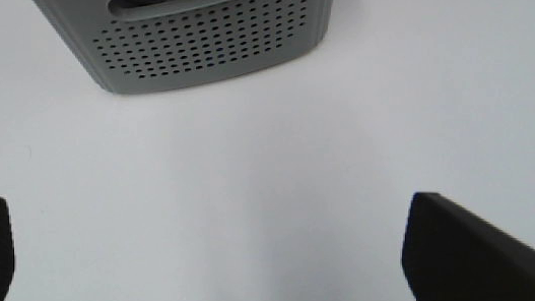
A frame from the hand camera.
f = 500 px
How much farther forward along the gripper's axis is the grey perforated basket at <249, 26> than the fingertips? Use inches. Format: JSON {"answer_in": 11.4}
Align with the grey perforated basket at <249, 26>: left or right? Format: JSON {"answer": "right"}
